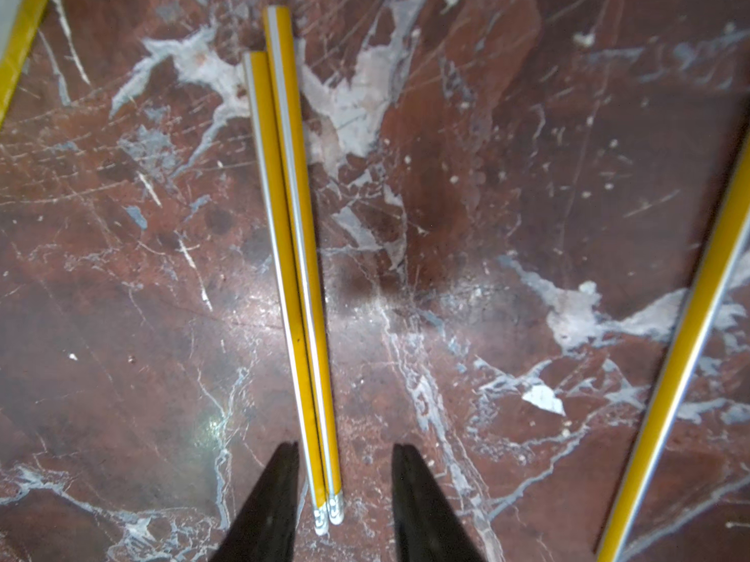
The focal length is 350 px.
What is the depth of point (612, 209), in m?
0.100
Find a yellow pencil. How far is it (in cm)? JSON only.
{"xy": [279, 16], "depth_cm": 9.0}
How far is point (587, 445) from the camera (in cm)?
13.2
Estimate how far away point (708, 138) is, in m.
0.090
